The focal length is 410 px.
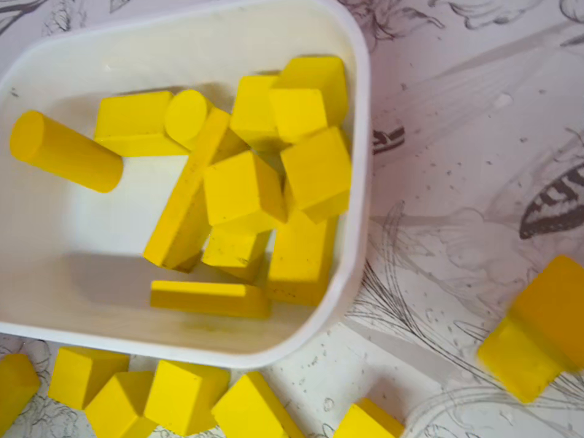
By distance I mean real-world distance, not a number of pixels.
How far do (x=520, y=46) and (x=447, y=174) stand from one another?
2.83 inches

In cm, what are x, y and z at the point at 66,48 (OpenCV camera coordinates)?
(-13.4, -9.3, 26.7)

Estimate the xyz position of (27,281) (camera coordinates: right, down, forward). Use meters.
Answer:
(-0.172, 0.040, 0.280)

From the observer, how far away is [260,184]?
20.9 cm

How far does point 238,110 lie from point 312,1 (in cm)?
6.9

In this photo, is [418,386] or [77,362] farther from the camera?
[77,362]

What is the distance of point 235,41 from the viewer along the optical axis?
0.237 m

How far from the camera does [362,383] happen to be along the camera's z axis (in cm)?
20.8

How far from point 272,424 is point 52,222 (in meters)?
0.210

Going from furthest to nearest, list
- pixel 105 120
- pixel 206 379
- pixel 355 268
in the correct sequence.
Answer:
pixel 105 120 → pixel 206 379 → pixel 355 268

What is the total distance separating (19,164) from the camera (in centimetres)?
28.8

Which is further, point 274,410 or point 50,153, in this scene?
point 50,153

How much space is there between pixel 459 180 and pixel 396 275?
0.057 meters

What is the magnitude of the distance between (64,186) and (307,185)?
0.207 meters

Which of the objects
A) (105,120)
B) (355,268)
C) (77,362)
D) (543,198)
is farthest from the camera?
(105,120)

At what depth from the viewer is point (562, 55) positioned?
0.209 metres

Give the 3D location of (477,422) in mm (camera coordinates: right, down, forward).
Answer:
(88, 90, 183)

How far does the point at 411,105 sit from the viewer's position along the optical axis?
0.234m

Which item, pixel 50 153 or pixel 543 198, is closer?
pixel 543 198

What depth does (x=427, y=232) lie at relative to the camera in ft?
0.702

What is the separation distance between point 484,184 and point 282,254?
0.110m

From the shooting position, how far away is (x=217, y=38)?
23.7 cm

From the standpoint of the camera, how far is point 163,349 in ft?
0.598
